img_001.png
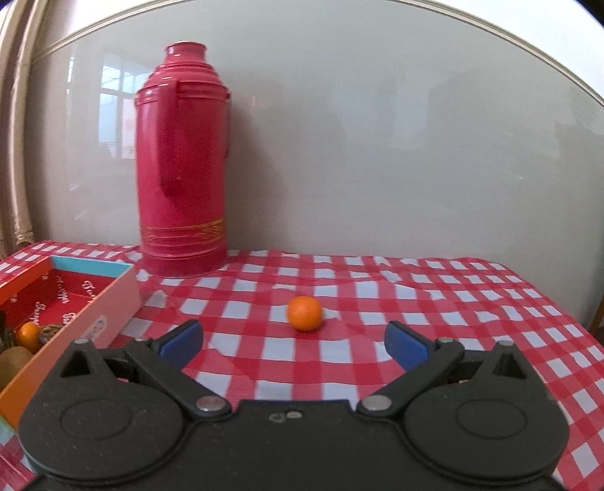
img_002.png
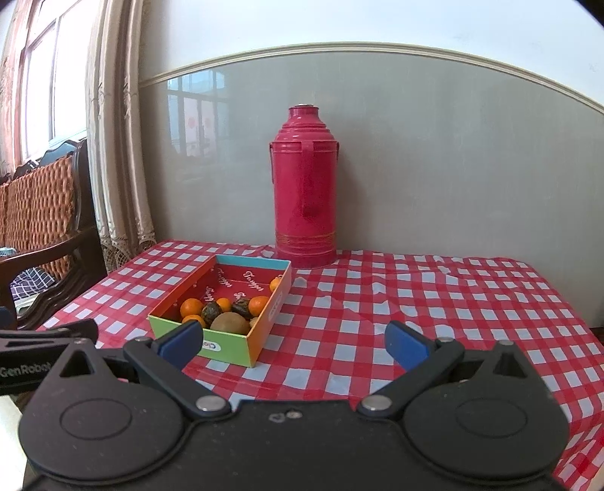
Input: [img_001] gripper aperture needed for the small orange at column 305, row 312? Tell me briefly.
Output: Maybe 1.5 inches.
